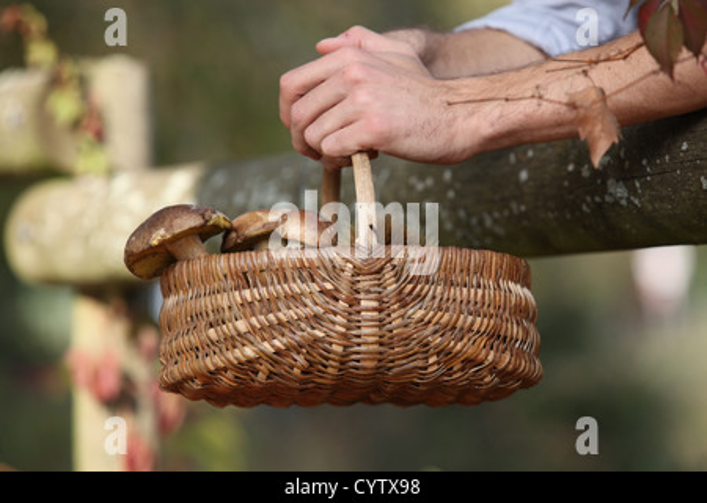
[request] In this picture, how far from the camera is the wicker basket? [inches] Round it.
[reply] 35
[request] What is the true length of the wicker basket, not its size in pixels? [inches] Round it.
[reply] 9
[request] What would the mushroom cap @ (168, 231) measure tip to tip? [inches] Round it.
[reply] 3
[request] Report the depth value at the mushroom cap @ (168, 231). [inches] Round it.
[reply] 37
